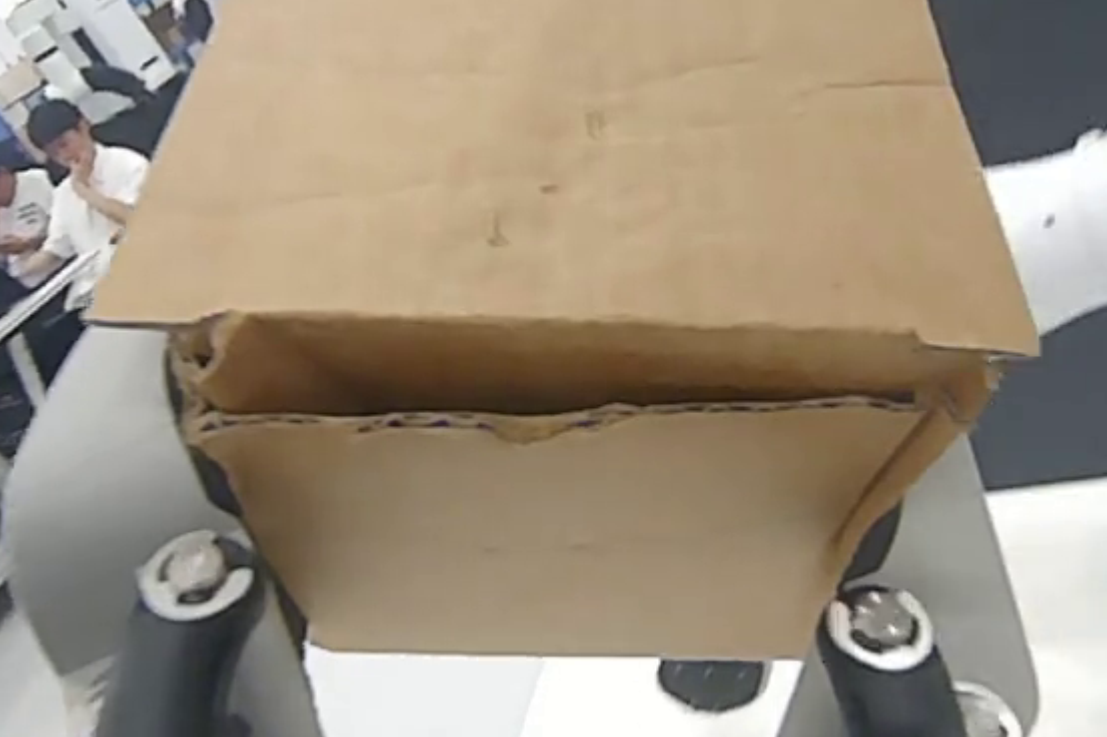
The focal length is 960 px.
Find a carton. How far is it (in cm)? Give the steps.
Pixel: (555, 279)
Opposite edges: (118, 252), (1014, 270)
Span in the image = √((1014 − 118)² + (270 − 252)²) = 896 px
True span ≈ 8.3 cm
Distance from the camera = focal length × true span ÷ span in the image = 960 × 8.3 ÷ 896 = 8.9 cm
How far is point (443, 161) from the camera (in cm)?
9.4
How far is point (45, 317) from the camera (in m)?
3.301
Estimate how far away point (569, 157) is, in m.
0.093
